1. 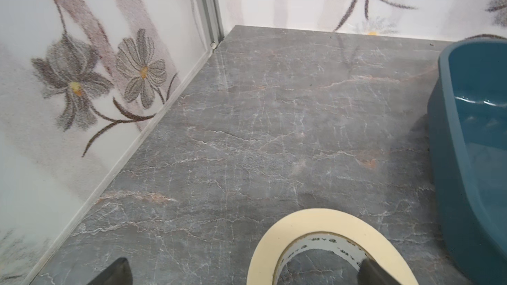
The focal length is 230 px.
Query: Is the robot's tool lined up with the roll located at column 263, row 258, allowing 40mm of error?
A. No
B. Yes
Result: A
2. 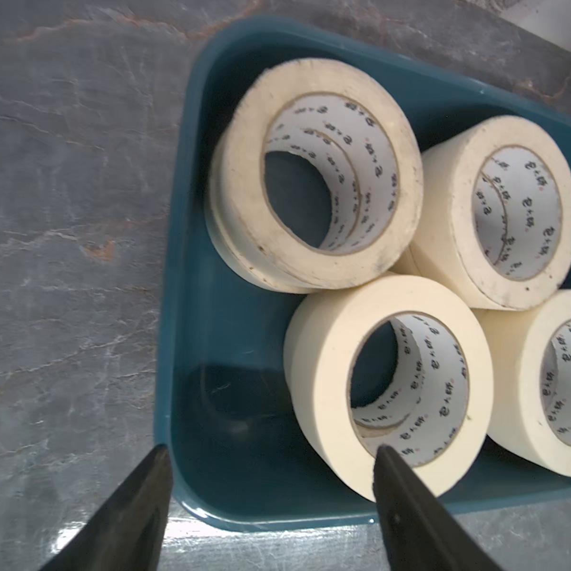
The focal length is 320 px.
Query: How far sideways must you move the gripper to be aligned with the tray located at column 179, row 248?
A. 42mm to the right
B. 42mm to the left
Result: B
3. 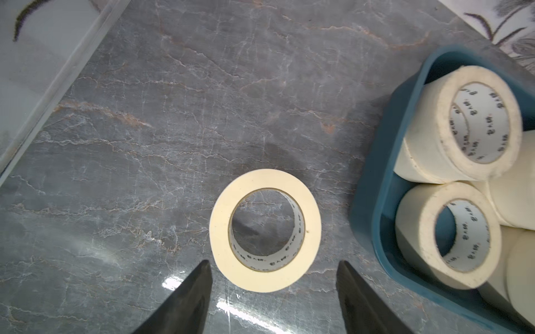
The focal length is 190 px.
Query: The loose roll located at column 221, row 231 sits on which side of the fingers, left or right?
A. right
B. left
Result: B
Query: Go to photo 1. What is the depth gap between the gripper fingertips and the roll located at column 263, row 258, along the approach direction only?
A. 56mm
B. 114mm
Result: A
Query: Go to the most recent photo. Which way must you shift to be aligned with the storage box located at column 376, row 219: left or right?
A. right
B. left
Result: A
